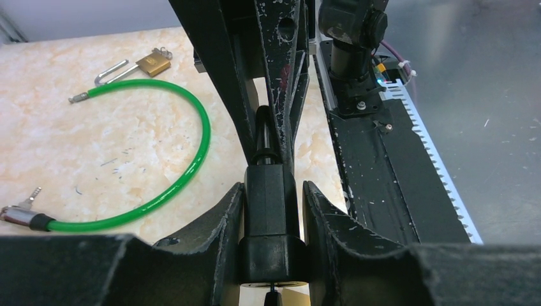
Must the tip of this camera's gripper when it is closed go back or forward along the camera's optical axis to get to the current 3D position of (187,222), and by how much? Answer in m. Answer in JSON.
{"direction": "forward", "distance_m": 0.191}

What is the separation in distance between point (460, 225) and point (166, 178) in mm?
369

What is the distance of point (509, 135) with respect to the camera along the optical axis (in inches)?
14.66

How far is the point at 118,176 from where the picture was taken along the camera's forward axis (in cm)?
39.0

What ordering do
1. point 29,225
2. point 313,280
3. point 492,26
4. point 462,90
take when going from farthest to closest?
1. point 492,26
2. point 462,90
3. point 29,225
4. point 313,280

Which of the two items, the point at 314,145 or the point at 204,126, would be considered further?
the point at 204,126

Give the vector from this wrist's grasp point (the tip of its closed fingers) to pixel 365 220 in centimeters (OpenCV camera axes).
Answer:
(10.6, 6.0, 17.3)

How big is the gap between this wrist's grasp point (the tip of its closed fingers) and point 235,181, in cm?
22.9

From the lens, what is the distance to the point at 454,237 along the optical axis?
29.8 cm

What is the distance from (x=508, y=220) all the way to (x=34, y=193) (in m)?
0.606

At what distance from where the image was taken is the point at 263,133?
139 millimetres

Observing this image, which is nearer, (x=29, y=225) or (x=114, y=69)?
(x=29, y=225)

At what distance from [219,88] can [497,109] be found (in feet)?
1.465

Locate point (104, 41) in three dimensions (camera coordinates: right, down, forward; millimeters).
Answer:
(-384, -253, 616)

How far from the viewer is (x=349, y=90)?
43.2 cm

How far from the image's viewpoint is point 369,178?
13.95 inches

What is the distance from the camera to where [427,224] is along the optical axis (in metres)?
0.309

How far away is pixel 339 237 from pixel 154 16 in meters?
0.750

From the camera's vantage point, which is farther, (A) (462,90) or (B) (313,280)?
(A) (462,90)

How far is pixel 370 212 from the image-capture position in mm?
327

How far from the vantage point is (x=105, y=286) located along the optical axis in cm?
3.1

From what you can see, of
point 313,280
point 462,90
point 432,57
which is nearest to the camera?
point 313,280

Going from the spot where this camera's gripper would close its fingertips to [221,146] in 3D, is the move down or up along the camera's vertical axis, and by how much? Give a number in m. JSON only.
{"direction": "up", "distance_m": 0.029}

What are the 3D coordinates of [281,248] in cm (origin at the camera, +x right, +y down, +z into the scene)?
(0.2, 3.5, 10.1)

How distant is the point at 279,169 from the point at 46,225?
367mm

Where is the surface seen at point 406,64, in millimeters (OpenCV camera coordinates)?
(225, -153, 471)

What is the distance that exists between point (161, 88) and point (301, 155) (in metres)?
0.293
